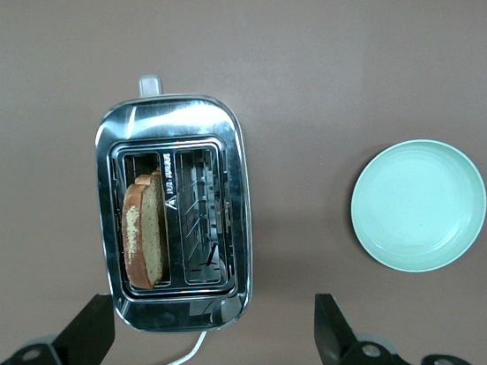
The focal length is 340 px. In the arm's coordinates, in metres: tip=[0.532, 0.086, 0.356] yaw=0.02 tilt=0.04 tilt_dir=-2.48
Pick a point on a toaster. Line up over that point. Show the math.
Toaster: at (183, 137)
Where the gripper would land: (233, 213)
Error right in the picture ≈ -0.046 m
Error up in the picture ≈ 0.076 m
Picture right, in the arm's axes = (cos(yaw), sin(yaw)) = (cos(0.02), sin(0.02)) = (1.000, 0.020)
Picture up, in the arm's axes = (-sin(yaw), cos(yaw)) = (-0.020, 1.000)
Move = error right × picture right + error up × picture up = -0.046 × (1.000, 0.020) + 0.076 × (-0.020, 1.000) = (-0.048, 0.075) m
Goal = tip + move = (0.532, 0.086) + (-0.048, 0.075) = (0.484, 0.161) m
Distance to move = √((-0.048)² + 0.075²) = 0.089 m
Lined up already (within 0.02 m)? 0.089 ≥ 0.02, so no
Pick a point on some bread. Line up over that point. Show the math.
Bread: at (144, 241)
Where the gripper would land: (233, 213)
Error right in the picture ≈ -0.078 m
Error up in the picture ≈ -0.014 m
Picture right, in the arm's axes = (cos(yaw), sin(yaw)) = (cos(0.02), sin(0.02)) = (1.000, 0.020)
Picture up, in the arm's axes = (-sin(yaw), cos(yaw)) = (-0.020, 1.000)
Move = error right × picture right + error up × picture up = -0.078 × (1.000, 0.020) + (-0.014) × (-0.020, 1.000) = (-0.078, -0.016) m
Goal = tip + move = (0.532, 0.086) + (-0.078, -0.016) = (0.454, 0.070) m
Distance to move = √((-0.078)² + (-0.016)²) = 0.080 m
Lined up already (within 0.02 m)? 0.080 ≥ 0.02, so no
